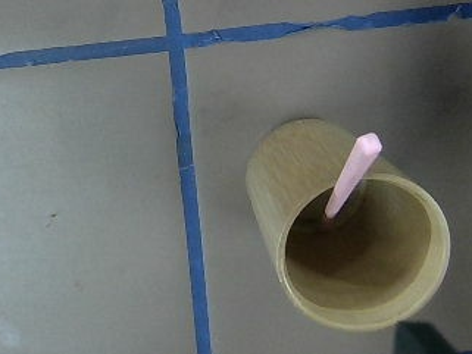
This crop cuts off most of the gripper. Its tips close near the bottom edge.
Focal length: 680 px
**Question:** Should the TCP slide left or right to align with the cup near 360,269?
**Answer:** Right.

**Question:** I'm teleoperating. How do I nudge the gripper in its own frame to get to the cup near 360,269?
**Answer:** Right 11.6 cm, then down 6.1 cm, then forward 21.8 cm.

